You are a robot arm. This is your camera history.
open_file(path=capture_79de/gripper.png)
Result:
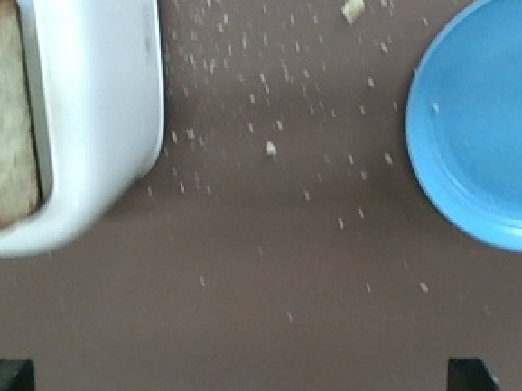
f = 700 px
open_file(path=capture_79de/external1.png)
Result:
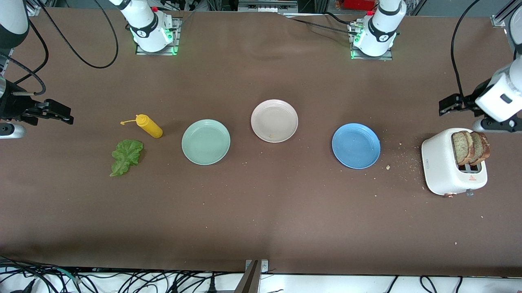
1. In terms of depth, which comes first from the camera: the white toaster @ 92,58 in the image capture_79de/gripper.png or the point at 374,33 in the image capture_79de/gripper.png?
That would be the white toaster @ 92,58 in the image capture_79de/gripper.png.
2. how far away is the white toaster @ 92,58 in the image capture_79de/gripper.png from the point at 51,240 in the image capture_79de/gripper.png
Looks like 10.5 cm.
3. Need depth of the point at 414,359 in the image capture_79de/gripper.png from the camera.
Depth: 58.0 cm.
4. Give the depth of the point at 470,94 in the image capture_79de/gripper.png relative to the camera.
49.5 cm or so.
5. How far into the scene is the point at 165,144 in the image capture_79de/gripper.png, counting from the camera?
I'd estimate 54.1 cm.
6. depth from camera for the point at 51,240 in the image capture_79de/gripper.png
Estimated at 40.0 cm.
